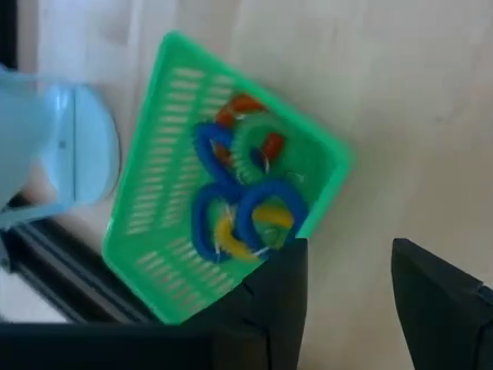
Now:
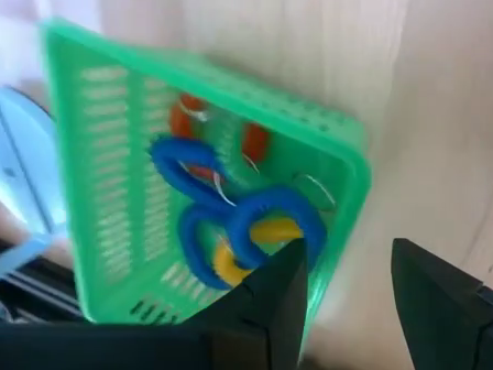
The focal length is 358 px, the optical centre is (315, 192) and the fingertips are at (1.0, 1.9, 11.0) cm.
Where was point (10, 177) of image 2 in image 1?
[61, 149]
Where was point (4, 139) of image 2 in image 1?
[69, 118]
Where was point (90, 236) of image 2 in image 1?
[130, 198]
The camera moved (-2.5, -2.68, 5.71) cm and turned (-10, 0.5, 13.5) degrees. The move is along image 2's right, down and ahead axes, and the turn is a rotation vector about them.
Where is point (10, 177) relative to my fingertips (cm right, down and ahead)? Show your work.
In image 1: (61, 149)
Lens distortion: small
With the camera's turn undone = (61, 149) rotated by (10, -0.5, -13.5) degrees = (40, 148)
Shift in x = 40 - 10 = 30 px
Pixels from centre = 40 - 315 = -275 px
Depth = (focal length × move right - pixels from centre × move ahead) / shift = (358 × (-2.5) - (-275) × 5.71) / 30 = (-895 - (-1570.25)) / 30 = 675.25 / 30 = 22.5 cm
Right of the camera ≈ -19.5 cm
Down from the camera ≈ -1.0 cm
From the fingertips = (right, down, depth) - fingertips = (-19.5, -1.0, 22.5) - (1.0, 1.9, 11.0) = (-20.5, -2.9, 11.5) cm
Is that point where the fingertips would close? no
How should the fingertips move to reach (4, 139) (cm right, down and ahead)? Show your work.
In image 1: (69, 118)
Lens distortion: small
With the camera's turn undone = (69, 118) rotated by (10, -0.5, -13.5) degrees = (36, 114)
Shift in x = 36 - 4 = 32 px
Pixels from centre = 36 - 315 = -279 px
Depth = (focal length × move right - pixels from centre × move ahead) / shift = (358 × (-2.5) - (-279) × 5.71) / 32 = (-895 - (-1593.09)) / 32 = 698.09 / 32 = 21.8 cm
Right of the camera ≈ -19.2 cm
Down from the camera ≈ -3.3 cm
From the fingertips = (right, down, depth) - fingertips = (-19.2, -3.3, 21.8) - (1.0, 1.9, 11.0) = (-20.2, -5.2, 10.8) cm
Is that point where the fingertips would close? no
